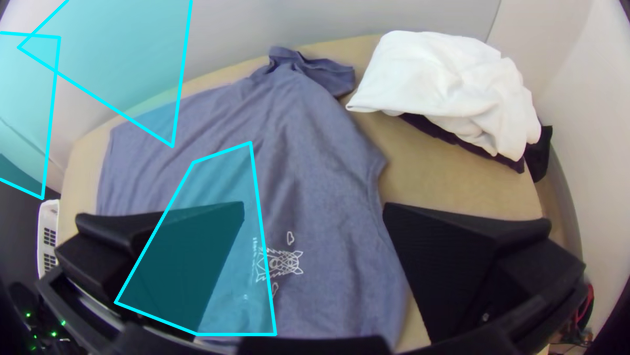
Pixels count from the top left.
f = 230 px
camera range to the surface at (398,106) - 22.9 cm
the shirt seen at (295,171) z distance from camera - 29.8 cm
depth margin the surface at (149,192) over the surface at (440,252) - 25.3 cm
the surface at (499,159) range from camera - 25.4 cm
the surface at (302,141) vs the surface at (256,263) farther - The surface at (302,141)
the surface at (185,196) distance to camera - 30.0 cm
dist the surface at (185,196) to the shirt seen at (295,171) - 17.9 cm
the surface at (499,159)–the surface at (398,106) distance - 19.6 cm
